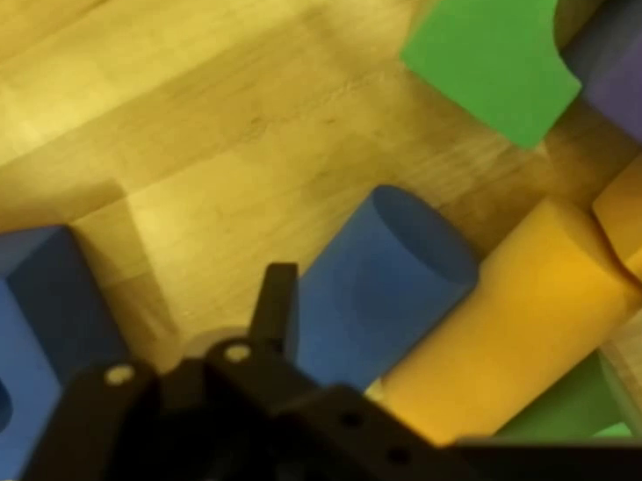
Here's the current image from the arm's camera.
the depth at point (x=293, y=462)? 9.3 centimetres
